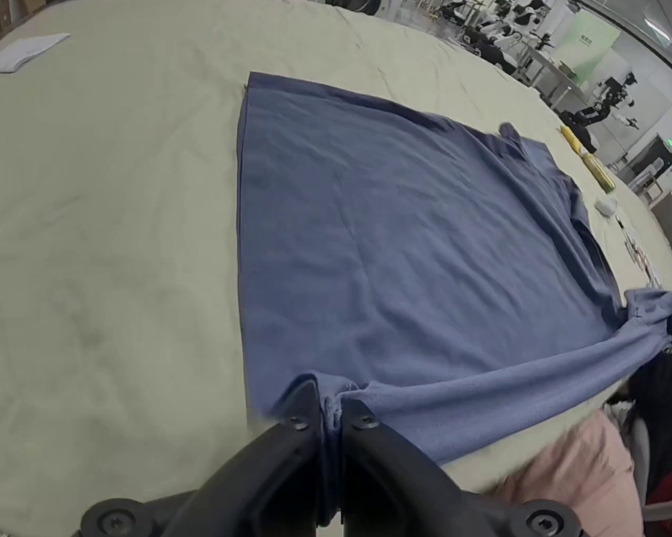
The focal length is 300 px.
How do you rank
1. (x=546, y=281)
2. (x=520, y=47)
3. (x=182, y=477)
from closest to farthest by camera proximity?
1. (x=182, y=477)
2. (x=546, y=281)
3. (x=520, y=47)

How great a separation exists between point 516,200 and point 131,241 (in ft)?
1.487

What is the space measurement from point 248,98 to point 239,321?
0.841 ft

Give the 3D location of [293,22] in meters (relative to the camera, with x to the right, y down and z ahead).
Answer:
(-0.088, -0.530, 0.492)

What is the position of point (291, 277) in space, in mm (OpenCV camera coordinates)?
(-32, 7, 210)

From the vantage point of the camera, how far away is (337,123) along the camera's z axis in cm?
31.8

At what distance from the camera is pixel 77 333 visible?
0.138 metres

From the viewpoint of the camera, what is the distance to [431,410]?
148 mm

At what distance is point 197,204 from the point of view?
0.214 meters

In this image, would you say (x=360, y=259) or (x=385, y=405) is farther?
(x=360, y=259)

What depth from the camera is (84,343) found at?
0.138 m

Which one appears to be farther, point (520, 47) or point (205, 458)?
point (520, 47)

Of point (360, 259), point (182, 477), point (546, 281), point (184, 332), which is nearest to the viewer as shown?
point (182, 477)

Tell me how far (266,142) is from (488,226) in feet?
0.858

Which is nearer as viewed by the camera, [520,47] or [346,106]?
[346,106]

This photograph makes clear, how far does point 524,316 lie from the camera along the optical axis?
0.271 m

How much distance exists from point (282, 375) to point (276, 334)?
2.7 cm

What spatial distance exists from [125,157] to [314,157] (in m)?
0.180

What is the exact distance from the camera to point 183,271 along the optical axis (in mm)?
185

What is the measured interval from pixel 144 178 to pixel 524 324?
38.4cm

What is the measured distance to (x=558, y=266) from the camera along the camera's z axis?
1.109 ft

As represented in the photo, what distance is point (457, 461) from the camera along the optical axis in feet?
0.614

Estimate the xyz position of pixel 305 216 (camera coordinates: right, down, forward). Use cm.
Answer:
(-2.5, -4.3, 24.0)
